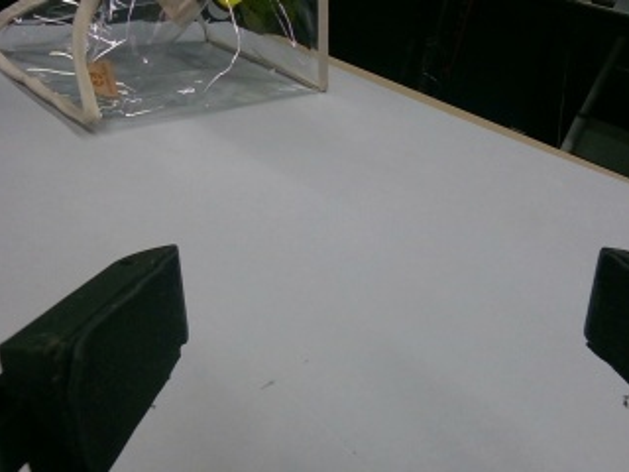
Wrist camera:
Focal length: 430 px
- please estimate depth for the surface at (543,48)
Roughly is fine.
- 146 centimetres
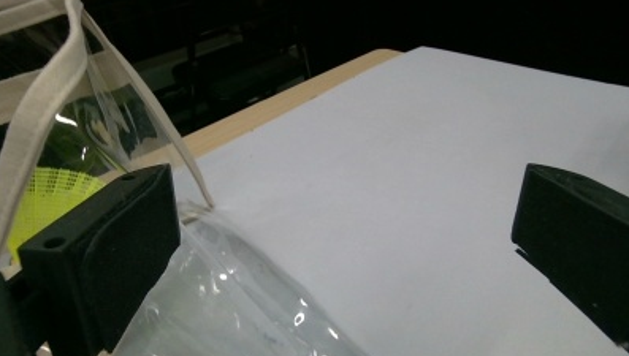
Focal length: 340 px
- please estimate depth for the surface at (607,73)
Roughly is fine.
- 91 centimetres
